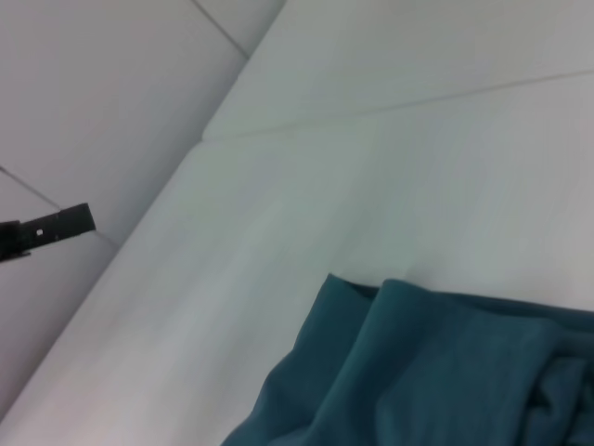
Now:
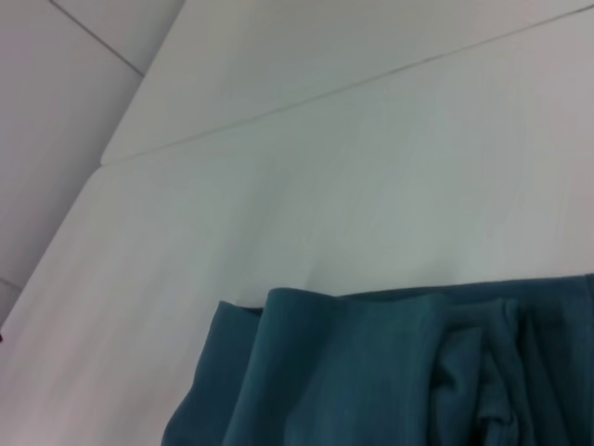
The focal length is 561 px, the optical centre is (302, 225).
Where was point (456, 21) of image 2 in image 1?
[585, 45]
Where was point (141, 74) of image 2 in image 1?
[246, 57]
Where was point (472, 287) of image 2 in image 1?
[582, 316]
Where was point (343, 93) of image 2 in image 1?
[458, 102]
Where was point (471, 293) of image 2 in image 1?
[580, 321]
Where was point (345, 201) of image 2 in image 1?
[451, 211]
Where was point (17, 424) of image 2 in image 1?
[112, 371]
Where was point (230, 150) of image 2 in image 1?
[334, 144]
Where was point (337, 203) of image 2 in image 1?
[442, 212]
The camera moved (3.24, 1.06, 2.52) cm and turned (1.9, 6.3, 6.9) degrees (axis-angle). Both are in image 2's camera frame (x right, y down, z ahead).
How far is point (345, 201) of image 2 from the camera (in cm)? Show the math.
In image 1: (451, 211)
Lens distortion: small
Corrected for the turn = (451, 211) rotated by (-1.9, -6.3, -6.9) degrees = (385, 216)
Disparity in x = 385 − 345 = 40 px
Pixels from centre = 385 − 302 = 83 px
Depth = (focal length × move right − pixels from centre × move ahead) / disparity = (561 × 3.24 − 83 × 2.52) / 40 = (1817.64 − 209.16) / 40 = 1608.48 / 40 = 40.2 cm
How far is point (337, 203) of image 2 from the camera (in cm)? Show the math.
In image 1: (442, 212)
Lens distortion: small
Corrected for the turn = (442, 212) rotated by (-1.9, -6.3, -6.9) degrees = (377, 218)
Disparity in x = 377 − 337 = 40 px
Pixels from centre = 377 − 302 = 75 px
Depth = (focal length × move right − pixels from centre × move ahead) / disparity = (561 × 3.24 − 75 × 2.52) / 40 = (1817.64 − 189) / 40 = 1628.64 / 40 = 40.7 cm
